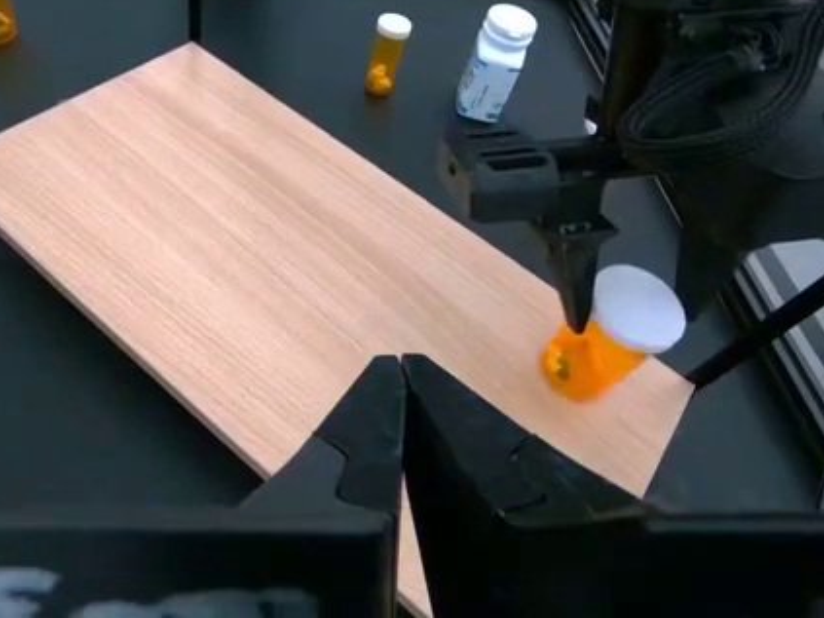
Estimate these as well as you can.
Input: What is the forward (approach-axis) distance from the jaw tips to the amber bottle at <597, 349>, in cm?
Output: 16.6 centimeters
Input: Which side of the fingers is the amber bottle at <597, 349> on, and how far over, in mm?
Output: Right by 110 millimeters
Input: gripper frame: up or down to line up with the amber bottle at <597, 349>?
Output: Down
